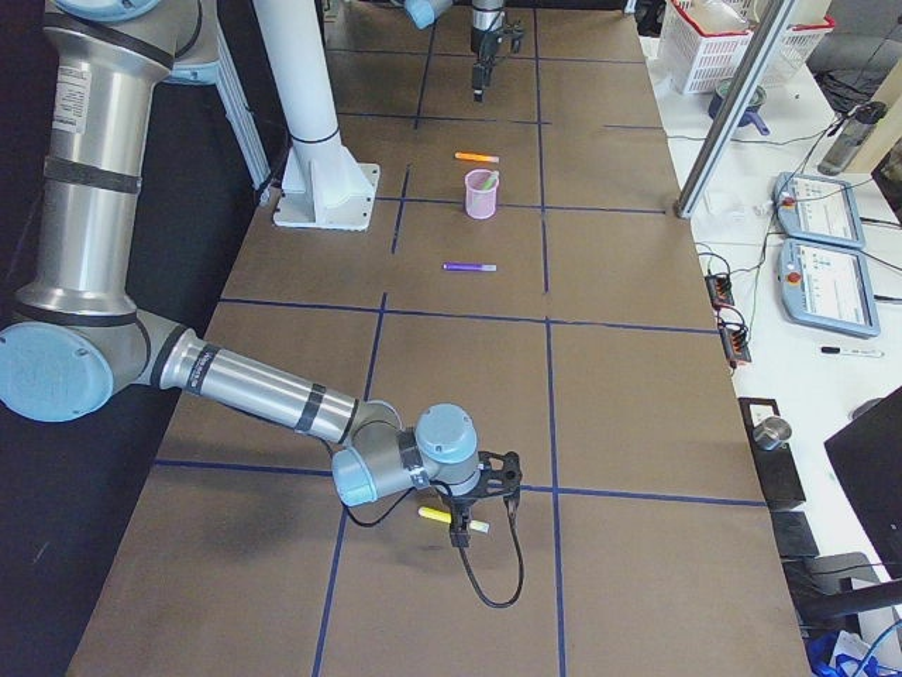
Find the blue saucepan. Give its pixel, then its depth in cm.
(754, 117), 176.5 cm
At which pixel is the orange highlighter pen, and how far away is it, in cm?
(465, 155), 158.4 cm
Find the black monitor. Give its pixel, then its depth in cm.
(866, 454), 91.1 cm
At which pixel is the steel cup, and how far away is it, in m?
(771, 432), 1.082 m
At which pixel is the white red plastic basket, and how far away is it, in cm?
(702, 45), 181.2 cm
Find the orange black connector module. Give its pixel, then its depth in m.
(719, 287), 1.385 m
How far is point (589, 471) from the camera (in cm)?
103.0
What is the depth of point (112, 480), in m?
1.06
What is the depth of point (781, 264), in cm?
145.5
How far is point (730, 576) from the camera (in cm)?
91.9
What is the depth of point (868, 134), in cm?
161.9
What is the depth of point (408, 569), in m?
0.93
